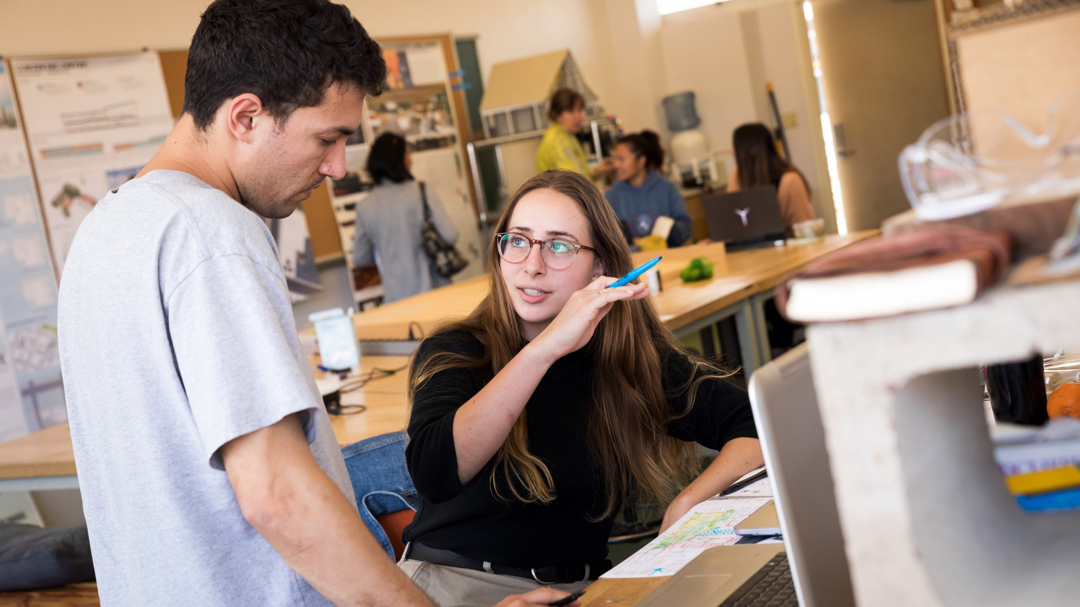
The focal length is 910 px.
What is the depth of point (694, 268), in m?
3.754
